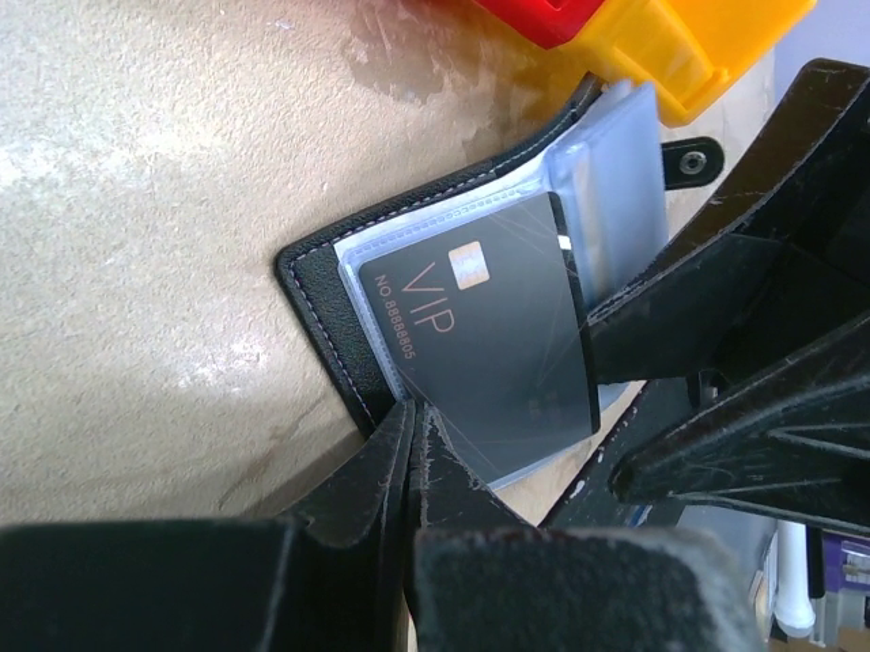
Operator: Is the yellow bin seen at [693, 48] to your left, gripper-wise? Answer yes or no.
Robot: No.
Operator: Is the dark grey VIP card to your left, gripper-wise? Answer yes or no.
Robot: No.
Operator: How far should I advance the hand so its fingertips are level with the yellow bin? No need to be exact. Don't use digits.
Robot: Thirteen centimetres.
